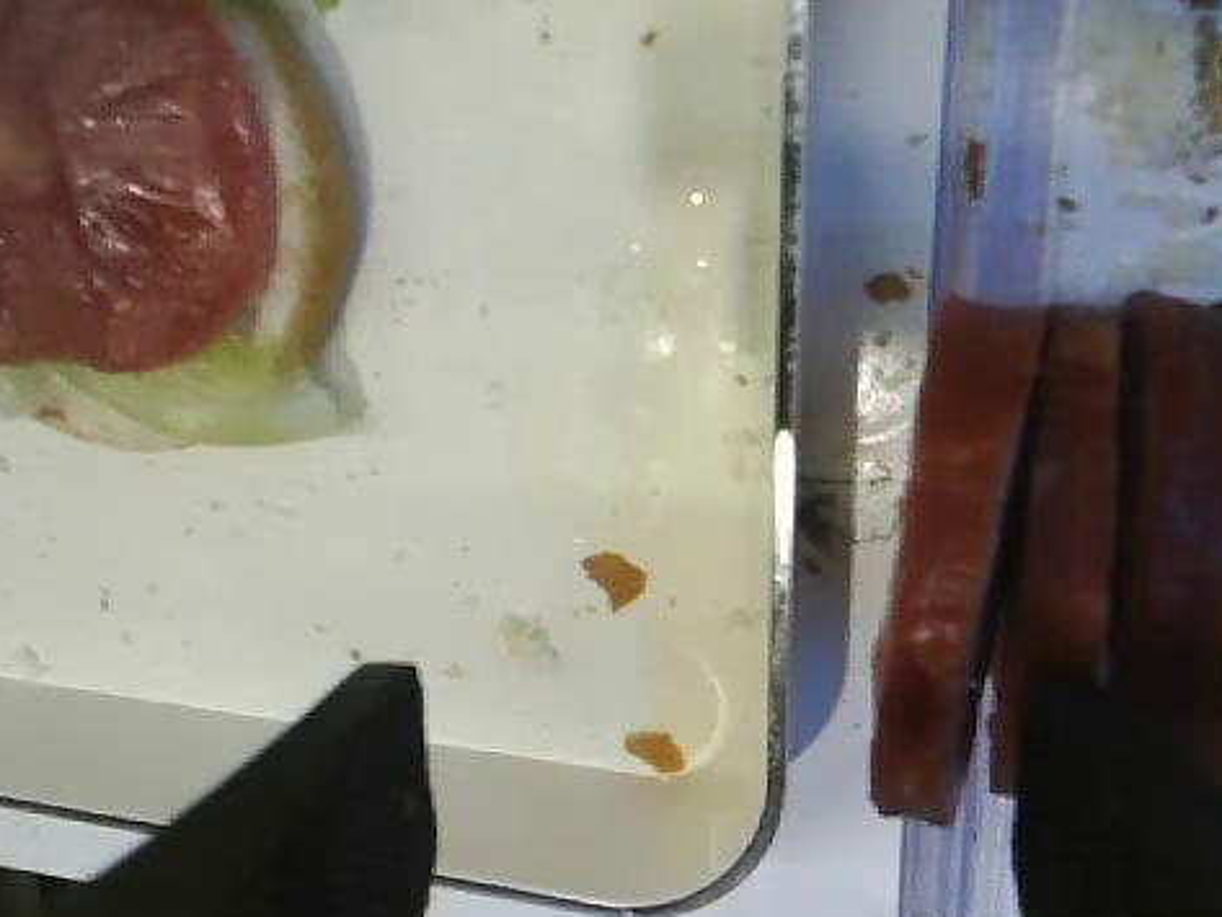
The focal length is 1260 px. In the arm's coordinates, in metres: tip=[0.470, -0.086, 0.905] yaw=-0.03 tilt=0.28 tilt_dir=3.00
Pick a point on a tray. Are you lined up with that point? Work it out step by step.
Tray: pixel (572, 337)
Where the gripper would land: (872, 442)
Offset right in the picture ≈ -0.048 m
Offset up in the picture ≈ 0.015 m
Picture right, in the arm's axes = (cos(yaw), sin(yaw)) = (cos(-0.03), sin(-0.03)) = (1.000, -0.030)
Picture up, in the arm's axes = (-sin(yaw), cos(yaw)) = (0.030, 1.000)
Move = offset right × picture right + offset up × picture up = -0.048 × (1.000, -0.030) + 0.015 × (0.030, 1.000) = (-0.048, 0.016) m
Goal = tip + move = (0.470, -0.086) + (-0.048, 0.016) = (0.422, -0.070) m
Length of the move = √((-0.048)² + 0.016²) = 0.051 m
Lined up (within 0.02 m)? 0.051 ≥ 0.02, so no
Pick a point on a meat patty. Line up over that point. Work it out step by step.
Meat patty: pixel (83, 171)
Where the gripper would land: (872, 442)
Offset right in the picture ≈ -0.109 m
Offset up in the picture ≈ 0.042 m
Picture right, in the arm's axes = (cos(yaw), sin(yaw)) = (cos(-0.03), sin(-0.03)) = (1.000, -0.030)
Picture up, in the arm's axes = (-sin(yaw), cos(yaw)) = (0.030, 1.000)
Move = offset right × picture right + offset up × picture up = -0.109 × (1.000, -0.030) + 0.042 × (0.030, 1.000) = (-0.108, 0.045) m
Goal = tip + move = (0.470, -0.086) + (-0.108, 0.045) = (0.362, -0.041) m
Length of the move = √((-0.108)² + 0.045²) = 0.117 m
Lined up before moving (within 0.02 m)? 0.117 ≥ 0.02, so no
